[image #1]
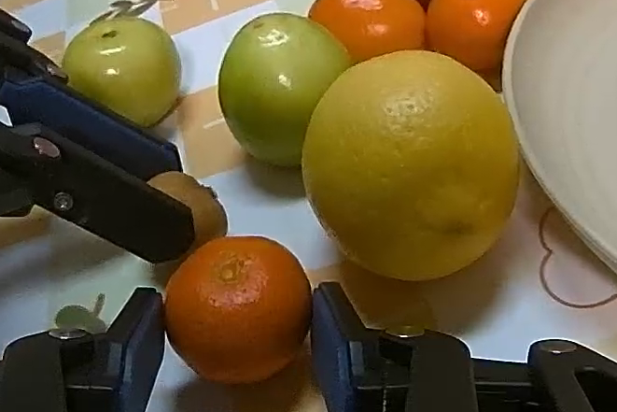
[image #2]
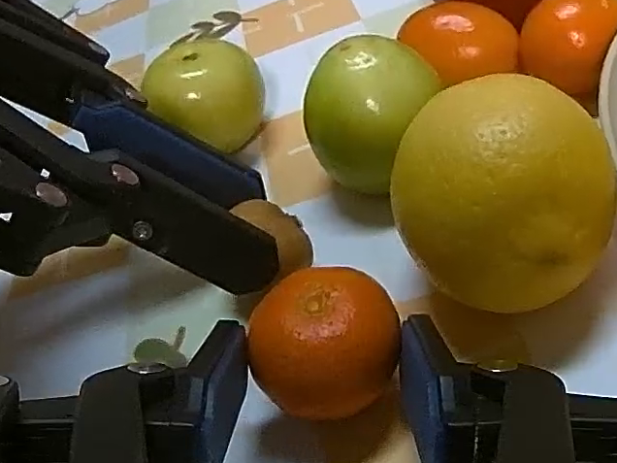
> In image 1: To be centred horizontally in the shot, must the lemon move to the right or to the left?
left
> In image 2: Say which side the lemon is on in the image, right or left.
right
